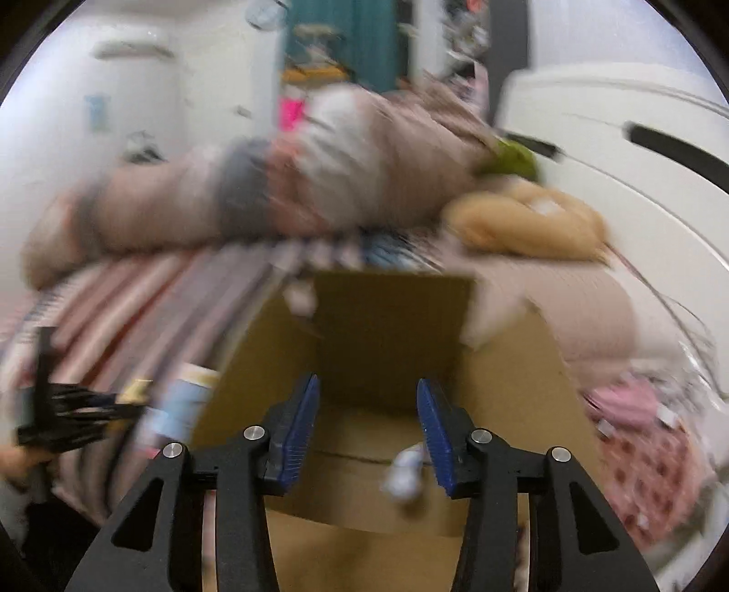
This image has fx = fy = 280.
Is the cardboard box near (392, 327) in front of the surface at (350, 262), as seen from the camera? Reply YES or NO.
YES

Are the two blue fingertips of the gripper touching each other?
No, they are apart.

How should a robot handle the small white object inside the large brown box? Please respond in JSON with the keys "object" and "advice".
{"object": "small white object", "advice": "Lower the gripper into the box without striking its sides, grasp the object gently, and lift it straight up."}

What's the extra depth of the surface at (179, 123) beyond the surface at (216, 229)? In centimeters, please.
162.5

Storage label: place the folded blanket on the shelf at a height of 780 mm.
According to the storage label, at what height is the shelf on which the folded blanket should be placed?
The folded blanket should be placed on the shelf at a height of 780 mm.

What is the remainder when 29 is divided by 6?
The remainder when 29 is divided by 6 is 5.

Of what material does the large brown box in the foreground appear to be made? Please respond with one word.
Cardboard

